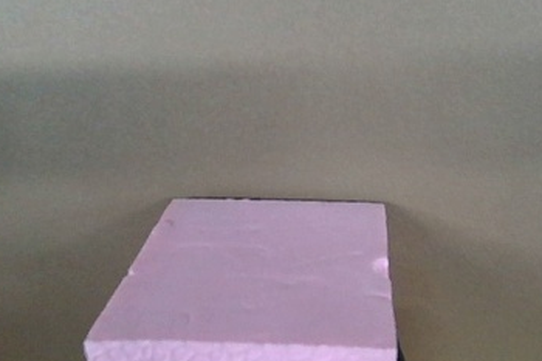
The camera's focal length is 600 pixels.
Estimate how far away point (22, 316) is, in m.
0.191
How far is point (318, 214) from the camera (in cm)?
16.1
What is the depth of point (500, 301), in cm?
17.4
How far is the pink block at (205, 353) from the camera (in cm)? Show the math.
Physical span ≈ 5.8 cm
Edge pixels: (87, 353), (395, 353)
Span in pixels = 395 - 87 = 308 px
Distance from the camera = focal length * physical span / span in pixels = 600 * 5.8 / 308 = 11.3 cm
